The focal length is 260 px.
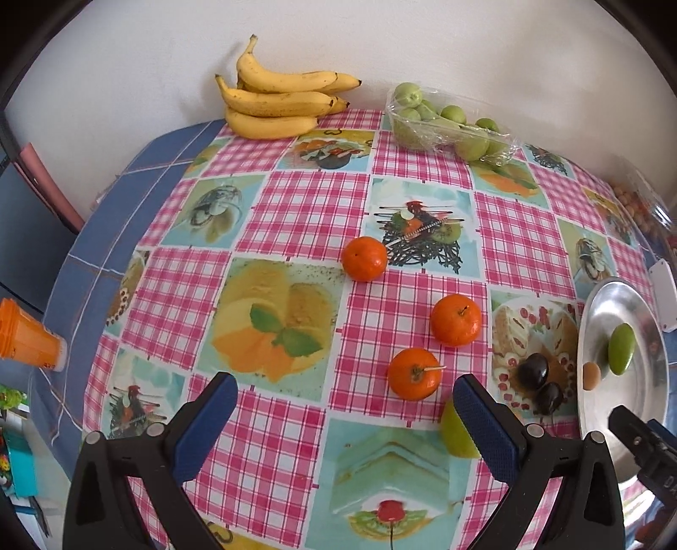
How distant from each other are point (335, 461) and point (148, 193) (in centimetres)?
46.5

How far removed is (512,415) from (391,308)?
0.145m

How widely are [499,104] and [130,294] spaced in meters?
0.616

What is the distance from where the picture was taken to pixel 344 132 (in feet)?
1.097

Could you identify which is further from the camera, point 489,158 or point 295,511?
point 489,158

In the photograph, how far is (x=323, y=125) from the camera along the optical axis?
34.8cm

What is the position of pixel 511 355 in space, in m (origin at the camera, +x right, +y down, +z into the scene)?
(0.145, 0.049, 0.186)

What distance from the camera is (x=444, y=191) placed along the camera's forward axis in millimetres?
263

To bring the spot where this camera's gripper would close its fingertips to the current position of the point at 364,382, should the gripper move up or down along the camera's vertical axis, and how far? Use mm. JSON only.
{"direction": "down", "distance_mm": 28}

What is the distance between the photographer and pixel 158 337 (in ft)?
0.694

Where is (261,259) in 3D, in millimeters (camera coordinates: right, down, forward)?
(-79, -36, 239)

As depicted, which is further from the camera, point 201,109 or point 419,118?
point 201,109

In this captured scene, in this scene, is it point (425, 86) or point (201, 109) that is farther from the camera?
point (201, 109)

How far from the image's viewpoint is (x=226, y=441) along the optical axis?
170 mm

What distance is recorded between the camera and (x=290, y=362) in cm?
19.7

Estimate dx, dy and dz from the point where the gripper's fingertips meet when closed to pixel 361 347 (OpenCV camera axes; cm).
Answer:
(1.4, 0.4, 6.9)

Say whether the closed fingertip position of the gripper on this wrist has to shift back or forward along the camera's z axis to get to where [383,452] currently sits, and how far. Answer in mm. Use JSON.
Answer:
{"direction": "forward", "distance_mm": 33}

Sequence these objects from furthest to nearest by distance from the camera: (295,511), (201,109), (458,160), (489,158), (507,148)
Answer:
(201,109), (458,160), (489,158), (507,148), (295,511)

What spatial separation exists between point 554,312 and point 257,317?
0.286 meters

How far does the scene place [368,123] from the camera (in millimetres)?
343

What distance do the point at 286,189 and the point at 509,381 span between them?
0.989 ft

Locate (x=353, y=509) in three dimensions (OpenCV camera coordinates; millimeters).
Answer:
(8, 155, 144)

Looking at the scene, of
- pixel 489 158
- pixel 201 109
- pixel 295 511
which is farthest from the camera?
pixel 201 109

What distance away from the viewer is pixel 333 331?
206 millimetres

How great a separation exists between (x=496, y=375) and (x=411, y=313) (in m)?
0.091

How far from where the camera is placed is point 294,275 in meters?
0.230

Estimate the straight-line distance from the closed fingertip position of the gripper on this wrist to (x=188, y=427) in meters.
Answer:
0.082
